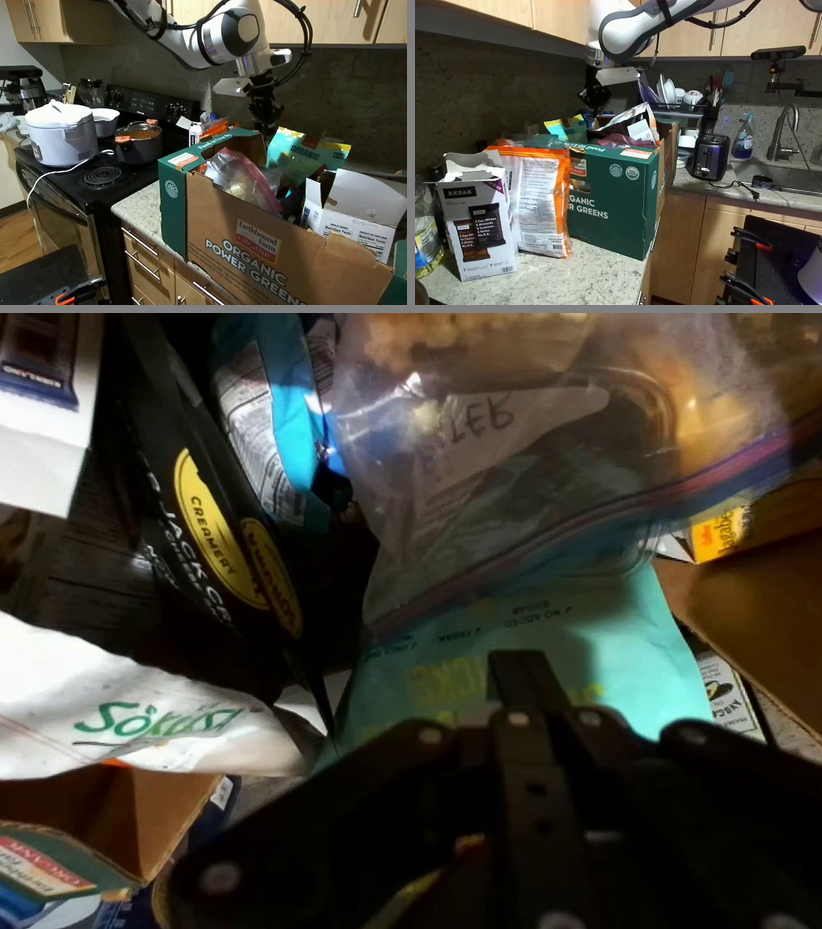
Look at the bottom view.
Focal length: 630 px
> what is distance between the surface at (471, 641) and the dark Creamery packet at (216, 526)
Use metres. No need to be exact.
It comes to 0.15 metres.
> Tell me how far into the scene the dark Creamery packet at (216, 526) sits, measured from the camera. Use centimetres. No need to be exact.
32 centimetres from the camera.
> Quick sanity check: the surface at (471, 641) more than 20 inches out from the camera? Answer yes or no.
no
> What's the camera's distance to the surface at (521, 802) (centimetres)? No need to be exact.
The surface at (521, 802) sits about 9 centimetres away.
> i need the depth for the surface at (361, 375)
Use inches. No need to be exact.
I'd estimate 12 inches.
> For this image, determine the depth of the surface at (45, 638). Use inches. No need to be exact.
That's 9 inches.
